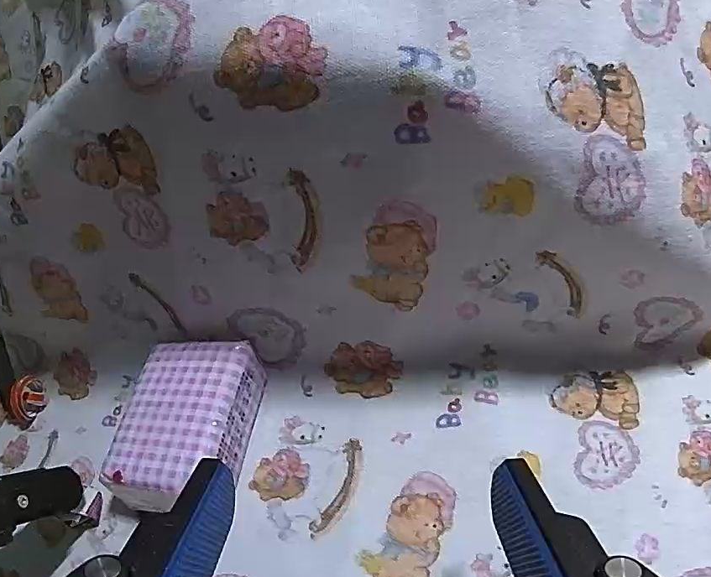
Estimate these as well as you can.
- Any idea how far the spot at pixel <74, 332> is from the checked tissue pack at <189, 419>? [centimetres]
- Estimated: 10.6 centimetres.
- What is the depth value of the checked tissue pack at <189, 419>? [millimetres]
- The camera is 189 millimetres from the checked tissue pack at <189, 419>.
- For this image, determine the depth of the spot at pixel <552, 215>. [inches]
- 6.0 inches or so.
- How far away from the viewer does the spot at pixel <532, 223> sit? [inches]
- 6.2 inches or so.
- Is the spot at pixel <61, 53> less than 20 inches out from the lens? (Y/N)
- Y
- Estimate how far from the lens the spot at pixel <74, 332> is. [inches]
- I'd estimate 9.6 inches.
